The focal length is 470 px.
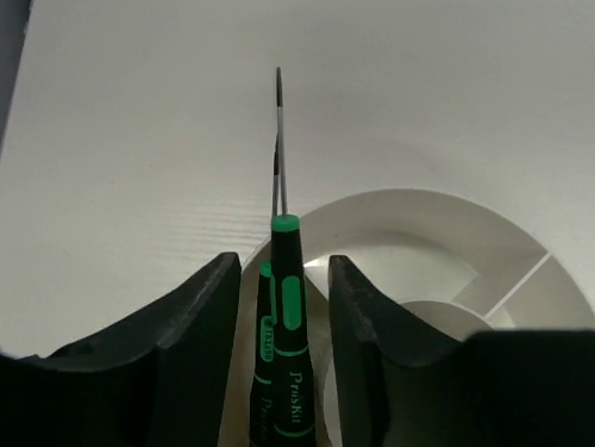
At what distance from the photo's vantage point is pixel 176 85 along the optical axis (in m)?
0.292

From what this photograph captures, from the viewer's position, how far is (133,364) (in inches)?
2.50

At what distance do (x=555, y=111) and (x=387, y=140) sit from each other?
0.107 metres

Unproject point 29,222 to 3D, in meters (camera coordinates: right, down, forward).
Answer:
(-0.158, -0.001, 0.273)

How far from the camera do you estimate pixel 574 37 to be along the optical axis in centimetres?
29.6

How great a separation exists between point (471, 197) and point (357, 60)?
0.112 metres

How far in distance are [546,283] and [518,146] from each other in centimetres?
12.9

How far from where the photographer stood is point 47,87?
293mm

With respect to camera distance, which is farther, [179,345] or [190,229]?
[190,229]

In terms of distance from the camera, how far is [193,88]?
29.1cm

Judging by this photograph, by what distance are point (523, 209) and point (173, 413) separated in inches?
9.78

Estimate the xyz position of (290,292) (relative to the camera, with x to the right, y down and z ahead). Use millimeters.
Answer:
(-2, 21, 142)

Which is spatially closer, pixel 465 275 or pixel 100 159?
pixel 465 275

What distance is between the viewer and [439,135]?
0.281 meters

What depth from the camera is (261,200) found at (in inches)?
10.78

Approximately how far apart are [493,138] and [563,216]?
61 millimetres

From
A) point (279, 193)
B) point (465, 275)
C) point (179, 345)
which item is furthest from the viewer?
point (279, 193)

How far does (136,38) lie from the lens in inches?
11.84

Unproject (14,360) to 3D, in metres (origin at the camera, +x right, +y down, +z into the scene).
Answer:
(-0.025, 0.012, 0.041)

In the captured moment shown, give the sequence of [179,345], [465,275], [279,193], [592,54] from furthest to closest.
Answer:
[592,54] > [279,193] > [465,275] > [179,345]

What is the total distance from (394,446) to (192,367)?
0.045 m

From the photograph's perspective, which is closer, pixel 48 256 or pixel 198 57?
pixel 48 256

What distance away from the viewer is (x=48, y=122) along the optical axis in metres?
0.287
